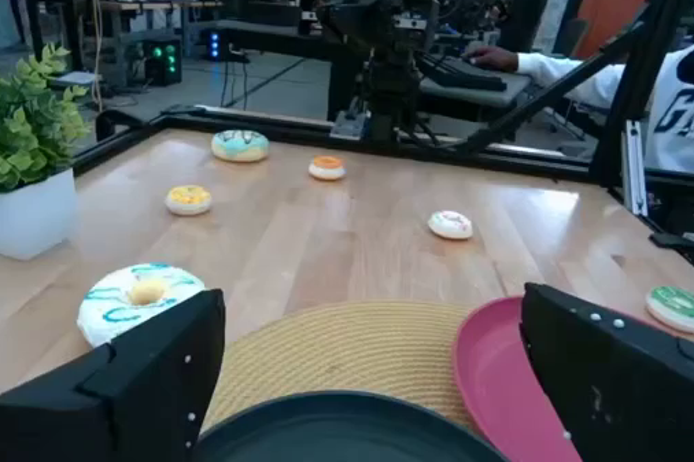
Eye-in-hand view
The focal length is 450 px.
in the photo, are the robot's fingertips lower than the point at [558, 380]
No.
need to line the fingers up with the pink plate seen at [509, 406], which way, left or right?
Right.
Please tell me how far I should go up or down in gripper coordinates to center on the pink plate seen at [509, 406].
Down 15.4 centimeters.
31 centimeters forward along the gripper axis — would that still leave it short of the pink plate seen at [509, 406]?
No.
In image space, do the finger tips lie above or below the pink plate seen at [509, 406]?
Above.
